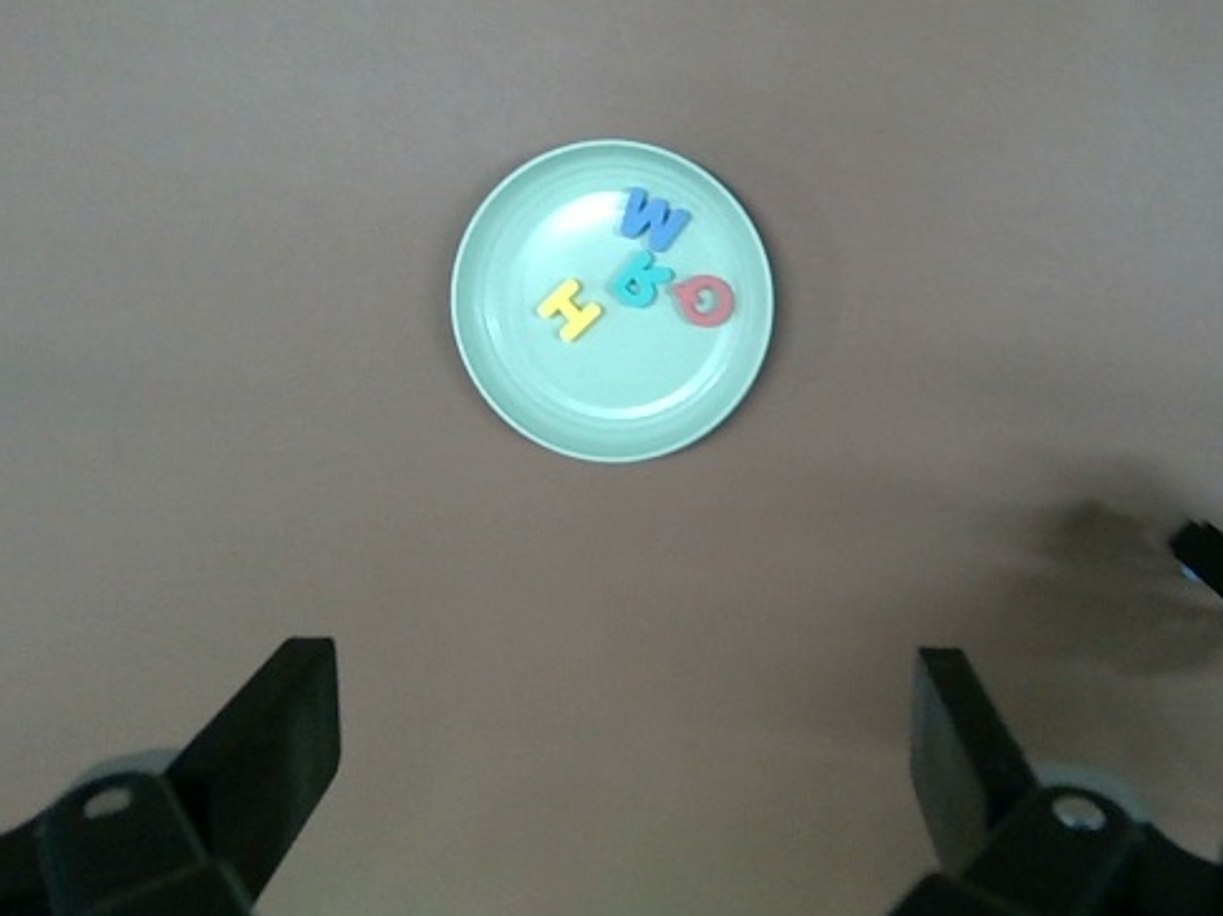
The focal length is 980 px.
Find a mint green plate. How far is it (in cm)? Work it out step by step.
Position in the image: (621, 392)
Endpoints: (452, 301), (772, 301)
Size in pixels = 772 - 452 = 320 px
Physical size ≈ 19.9 cm
Distance = focal length * physical size / size in pixels = 980 * 19.9 / 320 = 60.9 cm
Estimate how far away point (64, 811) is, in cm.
10.4
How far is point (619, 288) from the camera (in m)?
0.62
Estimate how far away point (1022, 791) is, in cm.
11.4
